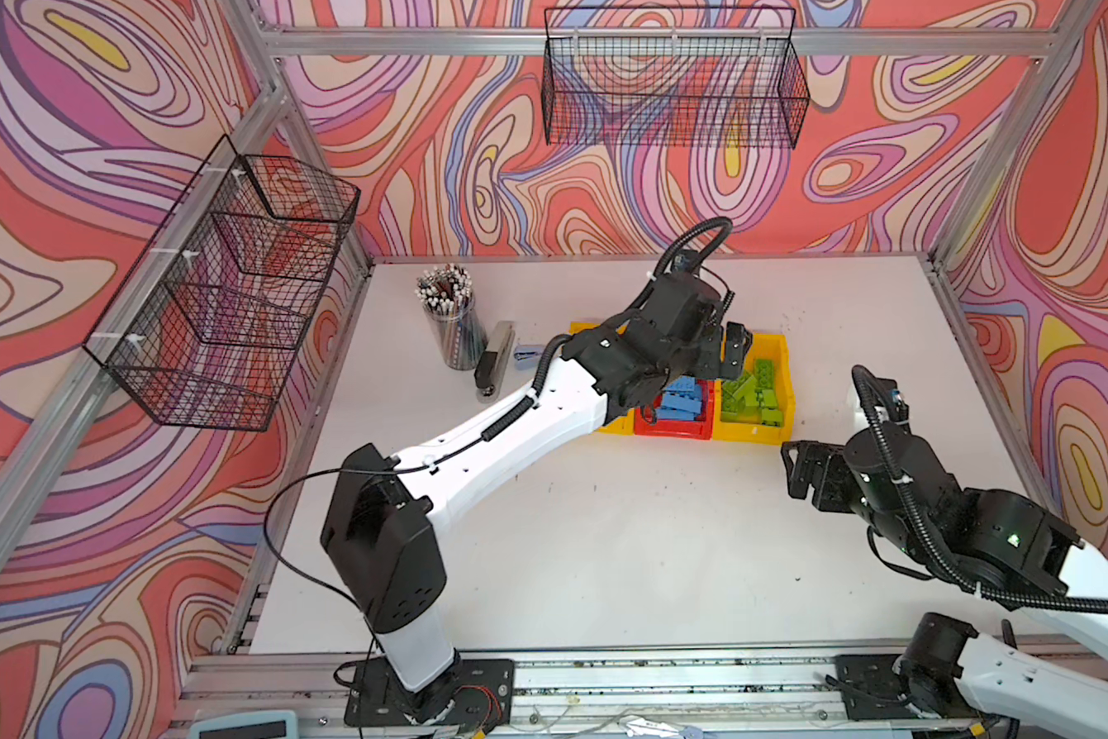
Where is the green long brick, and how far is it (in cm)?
(764, 370), 104.1 cm
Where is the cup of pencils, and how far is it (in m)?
(445, 294), 0.940 m
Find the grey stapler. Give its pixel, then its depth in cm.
(488, 369), 100.4 cm
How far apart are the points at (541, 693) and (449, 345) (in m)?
0.538
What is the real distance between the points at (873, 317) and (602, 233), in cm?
55.6
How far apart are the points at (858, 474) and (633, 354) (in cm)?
22.7
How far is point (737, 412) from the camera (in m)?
0.979
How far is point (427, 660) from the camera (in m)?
0.607
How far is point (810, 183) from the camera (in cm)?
117.1
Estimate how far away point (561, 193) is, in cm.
117.0
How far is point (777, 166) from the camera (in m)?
1.141
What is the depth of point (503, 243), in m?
1.255
